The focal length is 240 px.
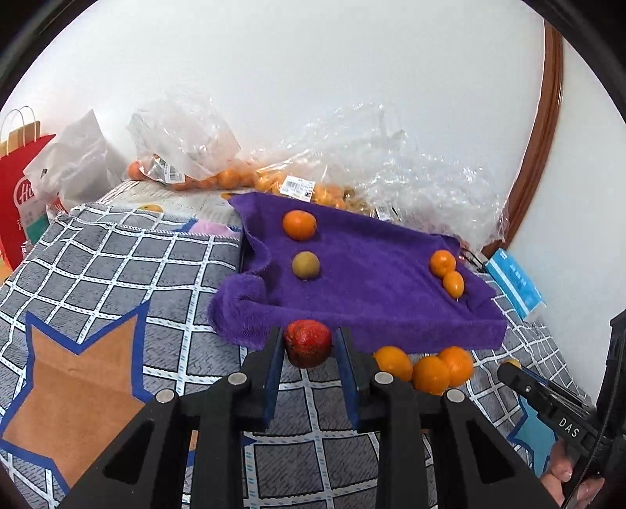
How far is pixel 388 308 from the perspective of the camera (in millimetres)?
238

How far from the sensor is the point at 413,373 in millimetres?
169

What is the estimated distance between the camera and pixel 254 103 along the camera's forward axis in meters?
0.374

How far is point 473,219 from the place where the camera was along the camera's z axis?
0.474 meters

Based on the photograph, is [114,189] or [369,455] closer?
[369,455]

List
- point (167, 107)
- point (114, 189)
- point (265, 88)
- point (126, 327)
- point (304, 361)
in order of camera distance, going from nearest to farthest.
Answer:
point (304, 361), point (126, 327), point (167, 107), point (114, 189), point (265, 88)

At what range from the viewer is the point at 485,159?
46.3 centimetres

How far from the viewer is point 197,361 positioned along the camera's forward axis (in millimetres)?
138

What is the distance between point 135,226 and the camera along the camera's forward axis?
222mm

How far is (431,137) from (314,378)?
0.547 metres

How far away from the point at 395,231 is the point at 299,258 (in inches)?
8.03

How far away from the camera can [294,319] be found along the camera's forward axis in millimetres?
151

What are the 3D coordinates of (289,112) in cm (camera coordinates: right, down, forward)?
(-3.9, -31.0, 39.3)

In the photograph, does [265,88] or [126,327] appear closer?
[126,327]

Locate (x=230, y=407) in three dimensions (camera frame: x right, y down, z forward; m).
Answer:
(-0.024, 0.041, 0.063)

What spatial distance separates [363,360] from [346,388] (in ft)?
0.042

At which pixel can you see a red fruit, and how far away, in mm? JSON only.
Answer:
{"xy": [308, 343], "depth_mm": 107}

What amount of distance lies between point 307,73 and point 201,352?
485 mm
